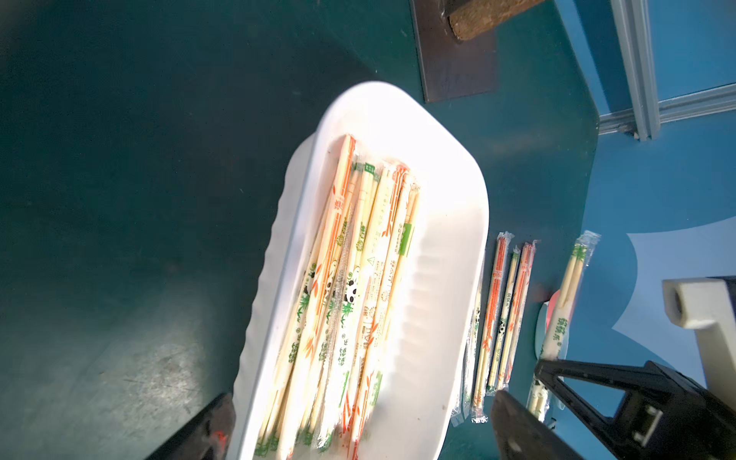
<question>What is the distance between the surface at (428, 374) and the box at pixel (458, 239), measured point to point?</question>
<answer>4.3 inches.</answer>
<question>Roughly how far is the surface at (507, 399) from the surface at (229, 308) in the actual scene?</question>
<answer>5.8 inches.</answer>
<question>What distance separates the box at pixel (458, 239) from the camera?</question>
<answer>8.4 inches.</answer>
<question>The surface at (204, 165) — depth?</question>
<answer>5.5 inches.</answer>
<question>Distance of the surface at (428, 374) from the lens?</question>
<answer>8.5 inches.</answer>
